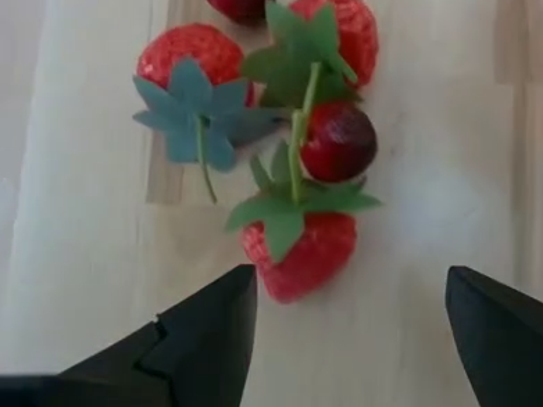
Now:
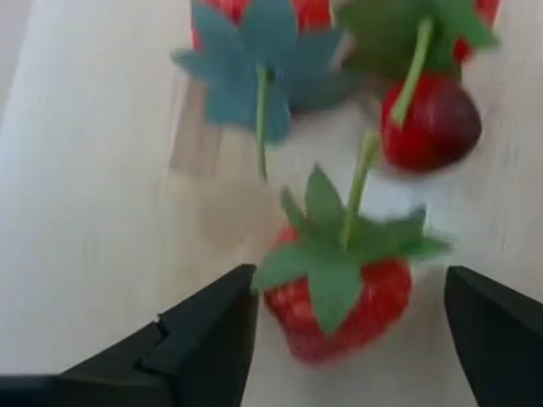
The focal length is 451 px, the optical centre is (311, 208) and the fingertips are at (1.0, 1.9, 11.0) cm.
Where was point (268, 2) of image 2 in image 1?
[184, 70]
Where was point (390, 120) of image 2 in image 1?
[300, 141]
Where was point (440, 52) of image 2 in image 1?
[337, 81]
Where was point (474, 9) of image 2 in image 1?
[339, 53]
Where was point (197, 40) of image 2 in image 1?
[147, 103]
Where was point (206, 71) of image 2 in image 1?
[161, 124]
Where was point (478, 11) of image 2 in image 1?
[341, 55]
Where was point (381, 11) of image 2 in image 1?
[276, 61]
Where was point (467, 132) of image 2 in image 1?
[365, 144]
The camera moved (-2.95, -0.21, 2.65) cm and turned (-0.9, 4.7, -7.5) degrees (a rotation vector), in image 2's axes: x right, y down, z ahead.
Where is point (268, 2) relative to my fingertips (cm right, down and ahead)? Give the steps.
Same point in image 1: (184, 70)
Lens distortion: small
Without the rotation = (184, 70) rotated by (0.9, -4.7, 7.5) degrees = (163, 40)
Shift in x = 163 - 268 = -105 px
Pixels from centre = 163 - 311 = -148 px
Depth = (focal length * move right - pixels from centre * move ahead) / shift = (451 * (-2.95) - (-148) * 2.65) / (-105) = (-1330.45 - (-392.2)) / (-105) = -938.25 / (-105) = 8.9 cm
Right of the camera = (x - centre x) * depth / focal length = (268 - 311) * 8.9 / 451 = -0.8 cm
Down from the camera = (y - centre y) * depth / focal length = (2 - 208) * 8.9 / 451 = -4.1 cm
From the fingertips = (right, down, depth) - fingertips = (-0.8, -4.1, 8.9) - (1.0, 1.9, 11.0) = (-1.8, -6.0, -2.1) cm
Between the fingers? no
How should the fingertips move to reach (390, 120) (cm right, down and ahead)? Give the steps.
Same point in image 1: (300, 141)
Lens distortion: small
Without the rotation = (300, 141) rotated by (0.9, -4.7, 7.5) degrees = (272, 130)
Shift in x = 272 - 390 = -118 px
Pixels from centre = 272 - 311 = -39 px
Depth = (focal length * move right - pixels from centre * move ahead) / shift = (451 * (-2.95) - (-39) * 2.65) / (-118) = (-1330.45 - (-103.35)) / (-118) = -1227.1 / (-118) = 10.4 cm
Right of the camera = (x - centre x) * depth / focal length = (390 - 311) * 10.4 / 451 = 1.8 cm
Down from the camera = (y - centre y) * depth / focal length = (120 - 208) * 10.4 / 451 = -2.0 cm
From the fingertips = (right, down, depth) - fingertips = (1.8, -2.0, 10.4) - (1.0, 1.9, 11.0) = (0.8, -3.9, -0.6) cm
Between the fingers? no
